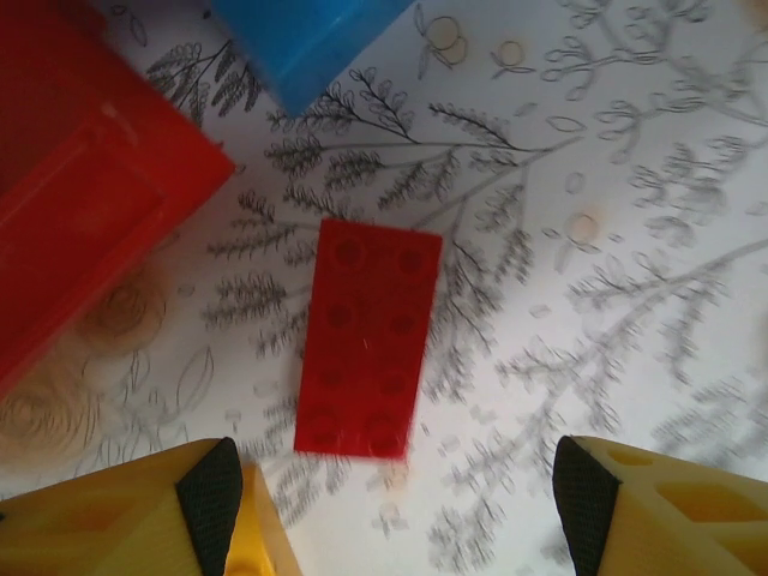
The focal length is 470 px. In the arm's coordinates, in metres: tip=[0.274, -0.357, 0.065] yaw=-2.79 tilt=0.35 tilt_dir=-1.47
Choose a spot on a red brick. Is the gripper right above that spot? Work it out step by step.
Red brick: at (367, 355)
Spot straight below the gripper: (385, 405)
Error right in the image ~ -0.004 m
Error up in the image ~ 0.014 m
Image right, in the arm's axes = (cos(yaw), sin(yaw)) = (cos(-2.79), sin(-2.79)) = (-0.939, -0.344)
Image up, in the arm's axes = (-sin(yaw), cos(yaw)) = (0.344, -0.939)
Move = error right * image right + error up * image up = -0.004 * (-0.939, -0.344) + 0.014 * (0.344, -0.939) = (0.009, -0.012) m
New position = tip + move = (0.274, -0.357) + (0.009, -0.012) = (0.283, -0.369) m
Distance to move = sqrt(0.009**2 + (-0.012)**2) = 0.015 m
Lined up (within 0.02 m)? 0.015 < 0.02, so yes
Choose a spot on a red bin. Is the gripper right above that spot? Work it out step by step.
Red bin: at (84, 204)
Spot straight below the gripper: (385, 405)
Error right in the image ~ -0.062 m
Error up in the image ~ 0.052 m
Image right, in the arm's axes = (cos(yaw), sin(yaw)) = (cos(-2.79), sin(-2.79)) = (-0.939, -0.344)
Image up, in the arm's axes = (-sin(yaw), cos(yaw)) = (0.344, -0.939)
Move = error right * image right + error up * image up = -0.062 * (-0.939, -0.344) + 0.052 * (0.344, -0.939) = (0.076, -0.027) m
New position = tip + move = (0.274, -0.357) + (0.076, -0.027) = (0.350, -0.384) m
Distance to move = sqrt(0.076**2 + (-0.027)**2) = 0.081 m
Lined up (within 0.02 m)? 0.081 >= 0.02, so no
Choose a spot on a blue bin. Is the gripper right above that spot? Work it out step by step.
Blue bin: at (315, 42)
Spot straight below the gripper: (385, 405)
Error right in the image ~ -0.014 m
Error up in the image ~ 0.078 m
Image right, in the arm's axes = (cos(yaw), sin(yaw)) = (cos(-2.79), sin(-2.79)) = (-0.939, -0.344)
Image up, in the arm's axes = (-sin(yaw), cos(yaw)) = (0.344, -0.939)
Move = error right * image right + error up * image up = -0.014 * (-0.939, -0.344) + 0.078 * (0.344, -0.939) = (0.040, -0.068) m
New position = tip + move = (0.274, -0.357) + (0.040, -0.068) = (0.314, -0.425) m
Distance to move = sqrt(0.040**2 + (-0.068)**2) = 0.079 m
Lined up (within 0.02 m)? 0.079 >= 0.02, so no
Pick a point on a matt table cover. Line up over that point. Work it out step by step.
Matt table cover: at (624, 240)
Spot straight below the gripper: (385, 405)
Error right in the image ~ 0.075 m
Error up in the image ~ 0.043 m
Image right, in the arm's axes = (cos(yaw), sin(yaw)) = (cos(-2.79), sin(-2.79)) = (-0.939, -0.344)
Image up, in the arm's axes = (-sin(yaw), cos(yaw)) = (0.344, -0.939)
Move = error right * image right + error up * image up = 0.075 * (-0.939, -0.344) + 0.043 * (0.344, -0.939) = (-0.056, -0.066) m
New position = tip + move = (0.274, -0.357) + (-0.056, -0.066) = (0.218, -0.423) m
Distance to move = sqrt((-0.056)**2 + (-0.066)**2) = 0.087 m
Lined up already (within 0.02 m)? 0.087 >= 0.02, so no
